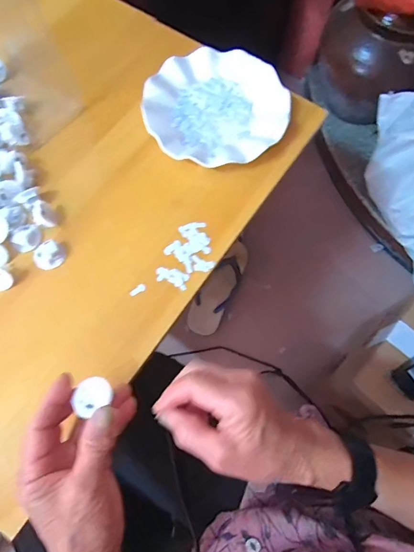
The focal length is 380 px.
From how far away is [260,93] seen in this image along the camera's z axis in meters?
0.505

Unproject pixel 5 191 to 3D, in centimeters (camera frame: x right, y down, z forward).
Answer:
(-23.5, -9.9, 44.4)

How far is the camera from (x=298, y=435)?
30.3cm

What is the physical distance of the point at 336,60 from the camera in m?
0.931

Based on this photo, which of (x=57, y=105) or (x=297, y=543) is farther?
(x=57, y=105)

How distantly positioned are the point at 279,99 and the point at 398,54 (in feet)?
1.812

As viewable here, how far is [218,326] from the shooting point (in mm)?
910

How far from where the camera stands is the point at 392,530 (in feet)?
1.153

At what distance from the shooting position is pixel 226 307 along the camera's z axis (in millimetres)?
920

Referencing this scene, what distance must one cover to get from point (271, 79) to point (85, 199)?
0.956 ft

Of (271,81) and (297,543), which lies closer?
(297,543)

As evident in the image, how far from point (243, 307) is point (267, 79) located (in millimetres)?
549

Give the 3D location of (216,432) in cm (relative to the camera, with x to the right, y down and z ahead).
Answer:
(0.7, 12.2, 29.6)

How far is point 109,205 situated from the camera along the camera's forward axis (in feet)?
1.526

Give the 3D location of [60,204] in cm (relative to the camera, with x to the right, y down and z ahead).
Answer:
(-17.5, -8.5, 45.4)

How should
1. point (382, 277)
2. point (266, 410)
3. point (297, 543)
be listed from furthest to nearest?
1. point (382, 277)
2. point (297, 543)
3. point (266, 410)

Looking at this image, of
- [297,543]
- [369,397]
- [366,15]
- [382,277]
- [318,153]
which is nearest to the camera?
[297,543]

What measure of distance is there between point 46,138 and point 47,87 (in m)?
0.082

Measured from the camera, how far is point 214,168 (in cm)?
46.7

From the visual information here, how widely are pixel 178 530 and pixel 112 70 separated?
23.80 inches

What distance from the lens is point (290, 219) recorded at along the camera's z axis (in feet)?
3.217

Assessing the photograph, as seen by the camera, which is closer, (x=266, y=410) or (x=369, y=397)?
(x=266, y=410)

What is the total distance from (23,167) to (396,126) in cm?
77.2
